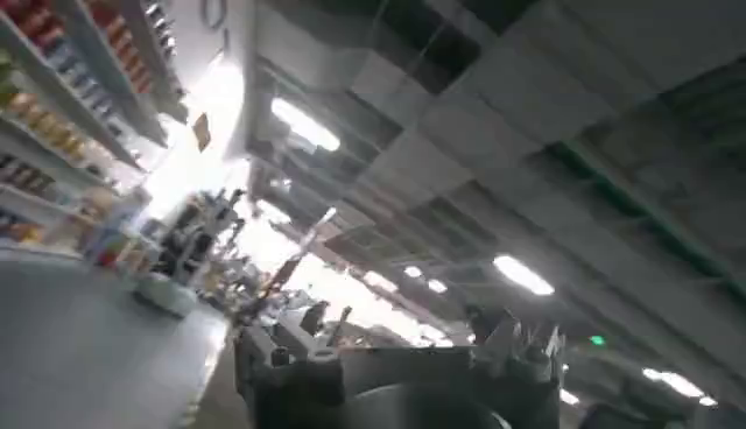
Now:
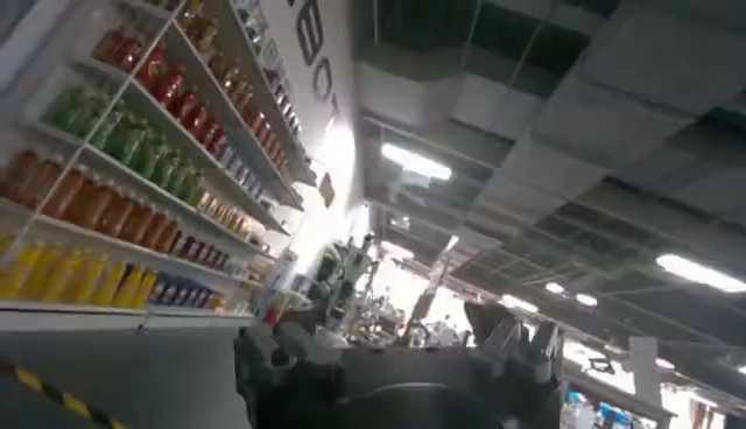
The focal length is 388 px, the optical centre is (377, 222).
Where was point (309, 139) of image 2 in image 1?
[186, 68]
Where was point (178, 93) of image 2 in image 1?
out of view
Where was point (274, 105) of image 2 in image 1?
[141, 13]
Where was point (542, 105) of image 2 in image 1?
[432, 101]
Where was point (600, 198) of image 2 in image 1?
[463, 198]
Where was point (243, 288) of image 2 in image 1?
[72, 223]
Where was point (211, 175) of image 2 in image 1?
[33, 73]
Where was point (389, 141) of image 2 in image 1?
[282, 97]
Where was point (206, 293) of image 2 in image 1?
[10, 219]
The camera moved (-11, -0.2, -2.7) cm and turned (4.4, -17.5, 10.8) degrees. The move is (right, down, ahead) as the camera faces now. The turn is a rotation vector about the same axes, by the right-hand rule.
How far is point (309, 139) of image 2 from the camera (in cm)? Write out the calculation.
In image 1: (186, 68)
Lens distortion: small
Without the rotation = (186, 68) rotated by (-4.4, 17.5, -10.8) degrees = (301, 138)
Parallax in x = 301 - 309 = -8 px, too small to triangulate
Estimated depth ~ 495.7 cm
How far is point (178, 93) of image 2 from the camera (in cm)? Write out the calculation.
In image 1: out of view, so can't triangulate
Estimated depth ~ 180.9 cm
